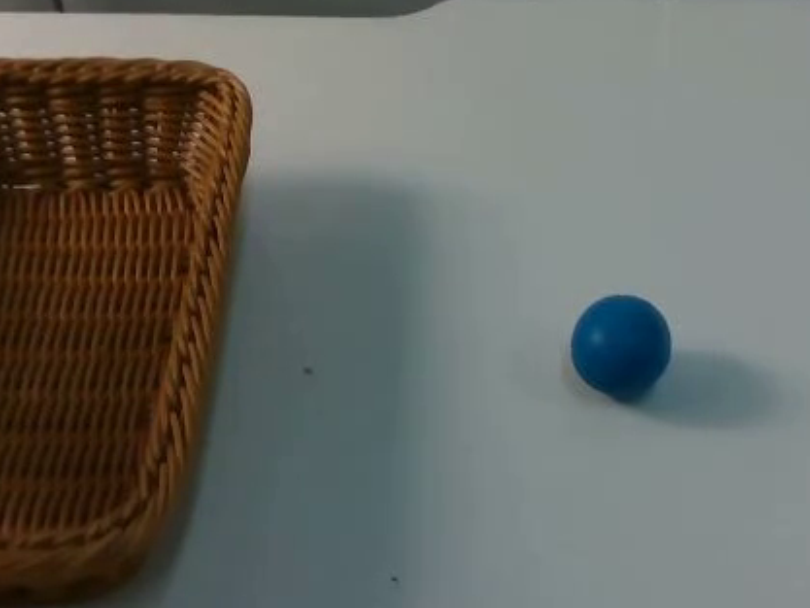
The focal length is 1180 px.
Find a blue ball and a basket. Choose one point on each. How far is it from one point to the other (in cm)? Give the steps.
Blue ball: at (620, 340), depth ≈ 49.5 cm
Basket: at (20, 216), depth ≈ 59.7 cm
Difference across the image ≈ 29.3 cm
Depth difference = 59.7 - 49.5 = 10.2 cm
Straight-line distance = √(difference across the image² + depth difference²) = √(29.3² + 10.2²) = 31.0 cm
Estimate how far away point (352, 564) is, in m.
0.469
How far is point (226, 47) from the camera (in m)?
0.716
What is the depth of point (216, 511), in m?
0.488
